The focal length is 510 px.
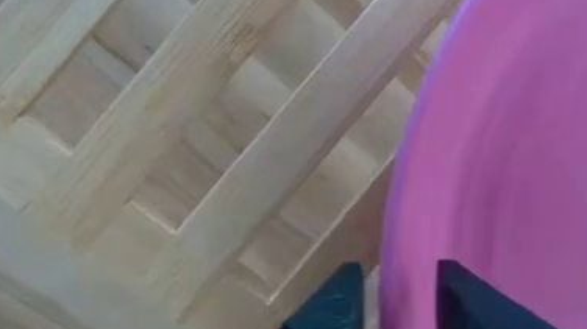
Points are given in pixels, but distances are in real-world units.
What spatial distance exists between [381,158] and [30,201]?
210 millimetres

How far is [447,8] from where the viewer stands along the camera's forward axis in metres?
0.117

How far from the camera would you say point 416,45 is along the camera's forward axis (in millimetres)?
117

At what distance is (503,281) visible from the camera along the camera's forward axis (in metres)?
0.112

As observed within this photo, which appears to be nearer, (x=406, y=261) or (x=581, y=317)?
(x=406, y=261)

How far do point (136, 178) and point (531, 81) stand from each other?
9.0cm

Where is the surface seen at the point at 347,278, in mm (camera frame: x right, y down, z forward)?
(10, 21, 92)

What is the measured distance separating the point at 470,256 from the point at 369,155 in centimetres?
18.6

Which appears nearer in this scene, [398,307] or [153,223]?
[398,307]

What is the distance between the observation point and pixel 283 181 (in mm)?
117

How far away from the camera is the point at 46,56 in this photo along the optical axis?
0.111 m

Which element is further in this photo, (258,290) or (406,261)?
(258,290)

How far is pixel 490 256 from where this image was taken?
11.1 centimetres

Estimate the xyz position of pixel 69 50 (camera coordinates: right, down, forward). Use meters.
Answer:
(-0.045, -0.023, 0.111)

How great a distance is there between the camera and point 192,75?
0.372 ft

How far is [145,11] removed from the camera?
0.274 m

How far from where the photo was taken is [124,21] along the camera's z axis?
27.4cm

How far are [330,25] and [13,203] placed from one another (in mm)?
206

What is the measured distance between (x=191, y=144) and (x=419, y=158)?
203 mm

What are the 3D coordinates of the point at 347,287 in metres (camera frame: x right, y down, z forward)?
(0.010, 0.022, 0.087)

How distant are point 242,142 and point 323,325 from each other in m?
0.218
